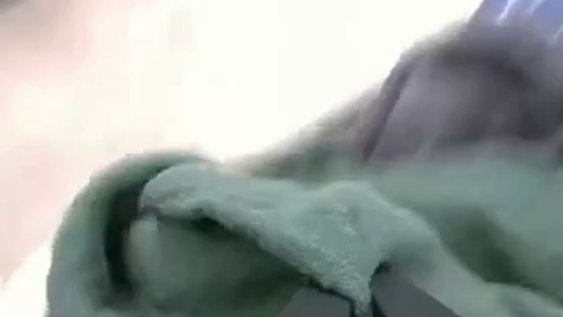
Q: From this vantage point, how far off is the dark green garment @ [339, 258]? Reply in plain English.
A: Along the camera's viewing axis, the dark green garment @ [339, 258] is 0.093 m out.
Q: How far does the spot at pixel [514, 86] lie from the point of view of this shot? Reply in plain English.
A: The photo places the spot at pixel [514, 86] at a depth of 0.320 m.
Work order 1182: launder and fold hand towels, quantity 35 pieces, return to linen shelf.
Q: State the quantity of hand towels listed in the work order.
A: 35 pieces
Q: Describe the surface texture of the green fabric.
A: The green fabric looks soft and fuzzy, like fleece or terry cloth.
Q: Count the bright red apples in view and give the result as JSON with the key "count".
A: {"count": 0}
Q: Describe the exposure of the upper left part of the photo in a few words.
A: Very bright and overexposed
